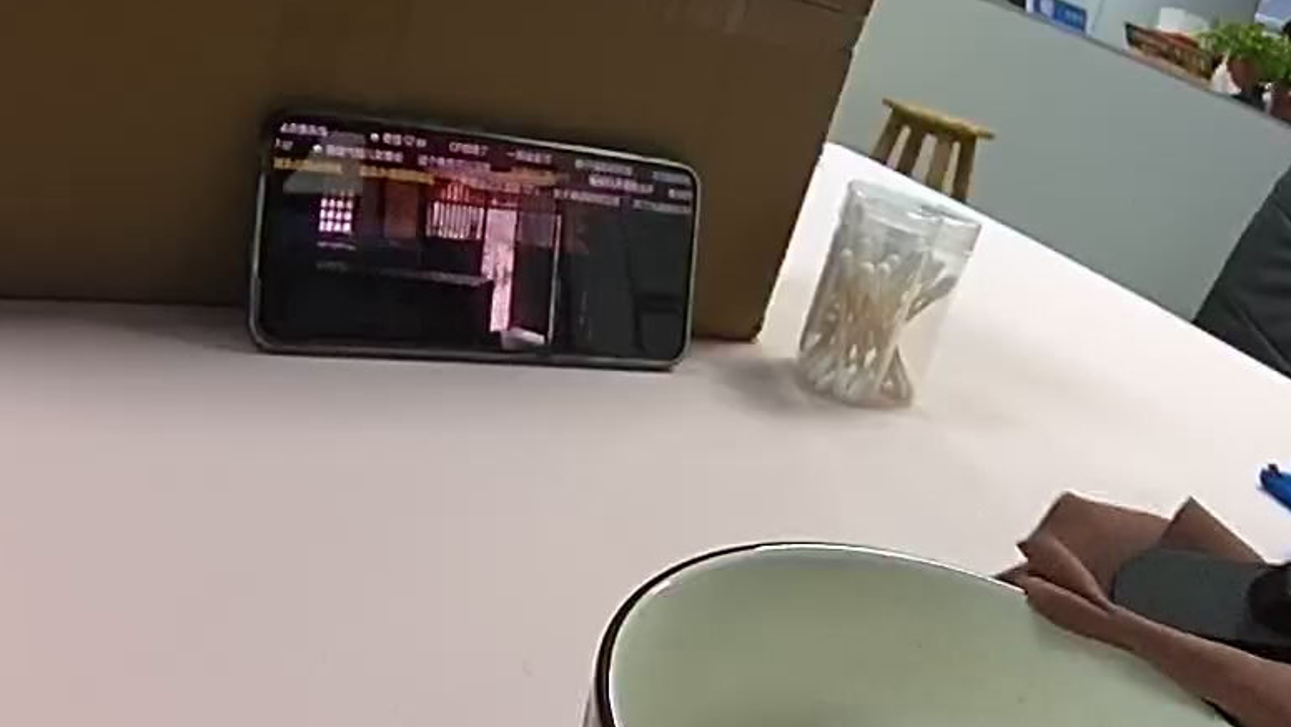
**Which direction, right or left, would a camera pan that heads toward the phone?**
left

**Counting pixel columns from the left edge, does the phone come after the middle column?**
no

